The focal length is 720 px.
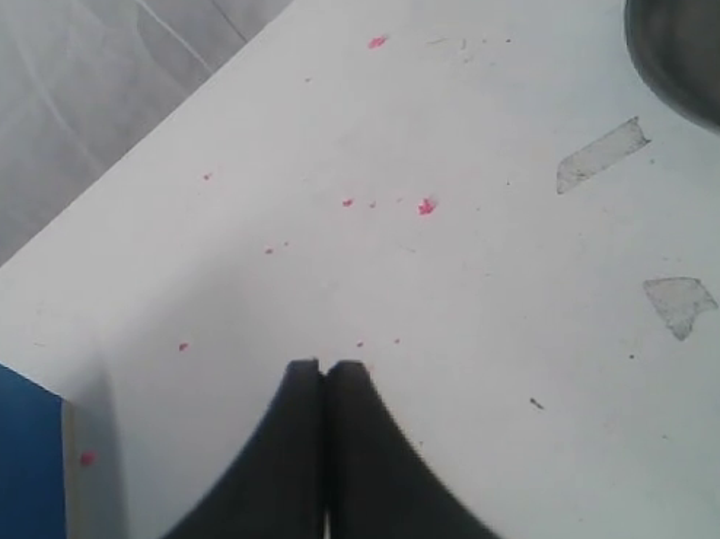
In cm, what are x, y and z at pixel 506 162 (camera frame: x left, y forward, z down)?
(-8.2, 40.8, -6.1)

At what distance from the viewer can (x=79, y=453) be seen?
0.446m

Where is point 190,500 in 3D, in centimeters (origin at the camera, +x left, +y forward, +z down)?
(8.9, 38.2, 12.0)

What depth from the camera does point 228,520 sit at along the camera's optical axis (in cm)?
7.3

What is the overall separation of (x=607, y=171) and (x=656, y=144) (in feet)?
0.085

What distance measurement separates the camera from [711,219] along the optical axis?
1.082 ft

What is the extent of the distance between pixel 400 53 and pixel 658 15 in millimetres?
179

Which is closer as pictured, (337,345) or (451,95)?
(337,345)

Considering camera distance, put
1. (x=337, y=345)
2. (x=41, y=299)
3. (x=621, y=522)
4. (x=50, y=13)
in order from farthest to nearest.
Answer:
(x=50, y=13) > (x=41, y=299) > (x=337, y=345) > (x=621, y=522)

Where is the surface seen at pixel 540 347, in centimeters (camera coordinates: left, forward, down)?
(-8.1, 33.5, 3.5)

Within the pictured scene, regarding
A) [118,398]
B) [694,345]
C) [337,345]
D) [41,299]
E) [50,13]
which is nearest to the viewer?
[694,345]

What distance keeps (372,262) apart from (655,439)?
0.177 meters

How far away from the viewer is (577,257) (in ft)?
1.154

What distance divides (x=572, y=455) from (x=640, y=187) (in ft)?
0.449

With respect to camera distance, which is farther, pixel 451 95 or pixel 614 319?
pixel 451 95

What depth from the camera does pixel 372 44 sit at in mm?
543

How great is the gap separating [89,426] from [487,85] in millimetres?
333

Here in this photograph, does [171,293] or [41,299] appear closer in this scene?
[171,293]

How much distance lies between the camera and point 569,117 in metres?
0.405

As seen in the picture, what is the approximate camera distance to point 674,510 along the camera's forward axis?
0.898ft

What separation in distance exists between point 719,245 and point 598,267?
0.163 ft

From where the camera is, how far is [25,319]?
57.2cm

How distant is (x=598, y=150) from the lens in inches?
15.04
